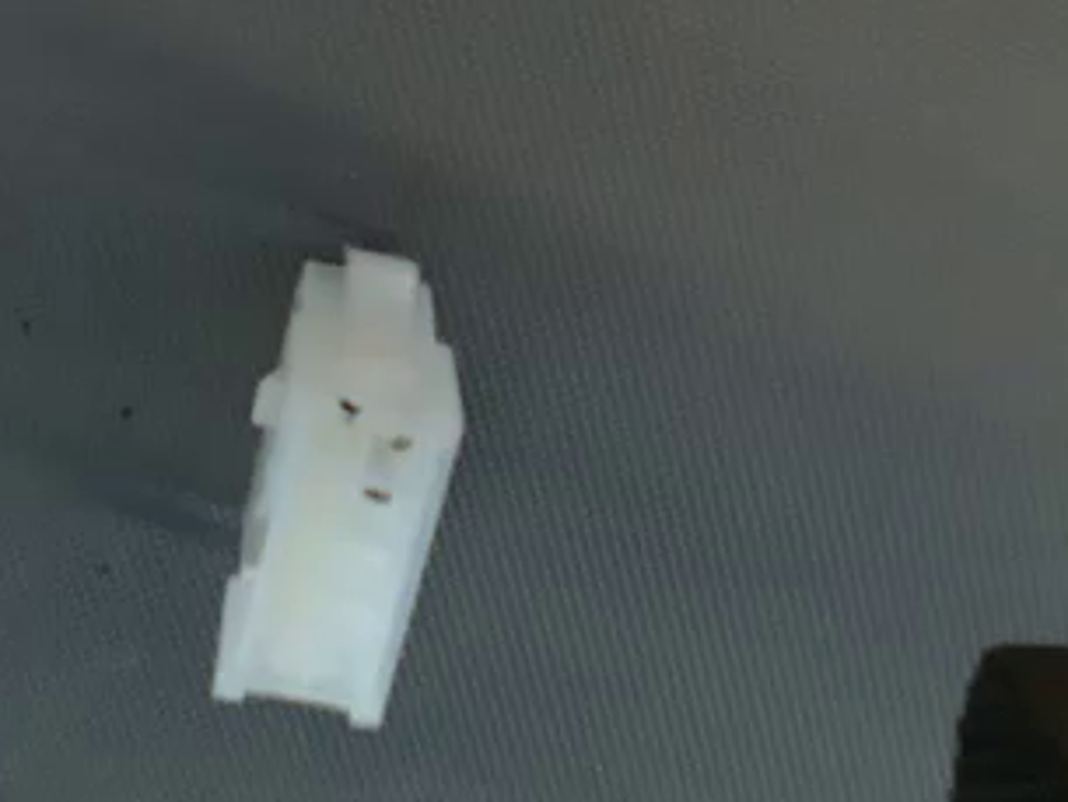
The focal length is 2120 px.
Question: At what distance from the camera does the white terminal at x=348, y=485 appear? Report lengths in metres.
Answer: 0.140 m

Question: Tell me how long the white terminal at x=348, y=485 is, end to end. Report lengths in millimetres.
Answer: 32 mm

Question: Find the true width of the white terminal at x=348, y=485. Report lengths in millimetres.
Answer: 13 mm

